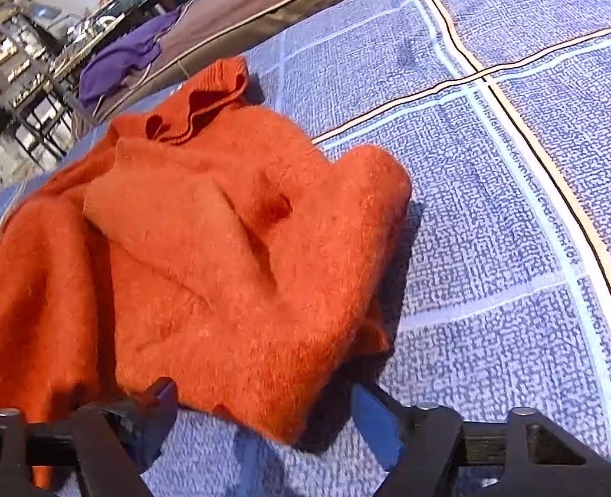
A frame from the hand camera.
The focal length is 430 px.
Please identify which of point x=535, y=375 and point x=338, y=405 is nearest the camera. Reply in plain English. From the camera's viewpoint, the closer of point x=535, y=375 and point x=338, y=405 is point x=535, y=375.
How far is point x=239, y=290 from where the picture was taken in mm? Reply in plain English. Point x=239, y=290 lies at roughly 154 millimeters from the camera.
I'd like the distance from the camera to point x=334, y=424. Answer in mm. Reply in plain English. The distance between the lens and point x=334, y=424 is 149 millimeters.
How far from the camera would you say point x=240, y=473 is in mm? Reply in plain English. Measured from the camera, point x=240, y=473 is 152 millimeters away.
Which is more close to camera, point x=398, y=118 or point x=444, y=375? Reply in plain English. Of the two, point x=398, y=118 and point x=444, y=375, the one nearest the camera is point x=444, y=375.
